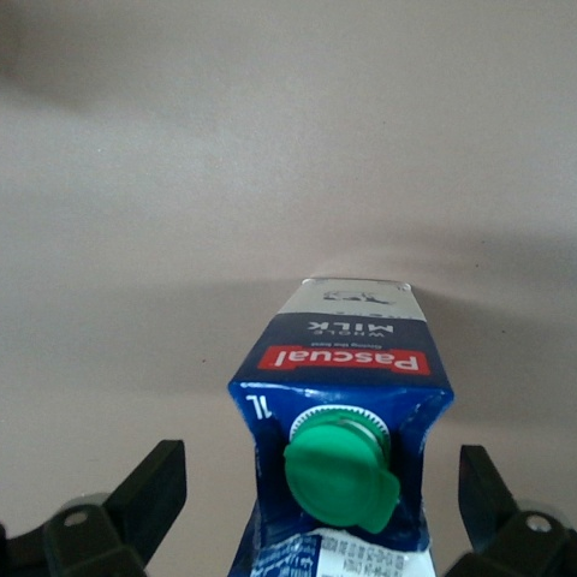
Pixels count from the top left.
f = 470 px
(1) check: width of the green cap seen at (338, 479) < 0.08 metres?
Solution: yes
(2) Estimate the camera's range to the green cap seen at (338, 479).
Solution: The range from the camera to the green cap seen at (338, 479) is 12.9 centimetres.
